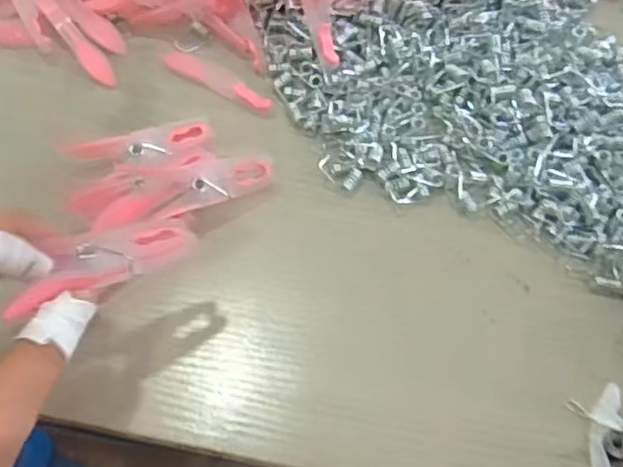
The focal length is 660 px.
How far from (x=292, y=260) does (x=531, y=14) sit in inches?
8.29

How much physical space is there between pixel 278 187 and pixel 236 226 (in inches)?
1.28

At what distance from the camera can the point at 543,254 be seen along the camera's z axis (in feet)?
1.085

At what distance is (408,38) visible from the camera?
394mm

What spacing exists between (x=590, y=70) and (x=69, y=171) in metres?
0.298

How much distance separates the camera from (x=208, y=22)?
1.337 feet

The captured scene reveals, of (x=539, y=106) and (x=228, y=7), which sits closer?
(x=539, y=106)

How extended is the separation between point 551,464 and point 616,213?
132mm

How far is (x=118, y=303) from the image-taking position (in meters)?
0.321

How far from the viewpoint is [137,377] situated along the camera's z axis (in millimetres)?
307

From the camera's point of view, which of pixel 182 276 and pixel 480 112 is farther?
pixel 480 112

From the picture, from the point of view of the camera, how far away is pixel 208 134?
0.370 metres

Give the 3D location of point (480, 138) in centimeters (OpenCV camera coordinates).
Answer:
(9.2, -5.2, 35.7)

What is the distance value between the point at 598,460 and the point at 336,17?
10.94 inches

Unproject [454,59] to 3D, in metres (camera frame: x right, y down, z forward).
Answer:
(0.083, -0.101, 0.380)

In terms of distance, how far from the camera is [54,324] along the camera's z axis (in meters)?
0.248

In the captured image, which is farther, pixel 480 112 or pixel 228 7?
pixel 228 7

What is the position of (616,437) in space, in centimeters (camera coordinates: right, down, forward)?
(13.0, 8.7, 27.5)

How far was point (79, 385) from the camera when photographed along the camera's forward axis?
0.302 metres

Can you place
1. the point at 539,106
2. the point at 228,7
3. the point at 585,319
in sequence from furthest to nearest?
1. the point at 228,7
2. the point at 539,106
3. the point at 585,319

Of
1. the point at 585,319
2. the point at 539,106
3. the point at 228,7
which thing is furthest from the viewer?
the point at 228,7

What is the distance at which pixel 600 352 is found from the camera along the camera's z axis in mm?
306

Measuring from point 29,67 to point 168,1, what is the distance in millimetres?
91
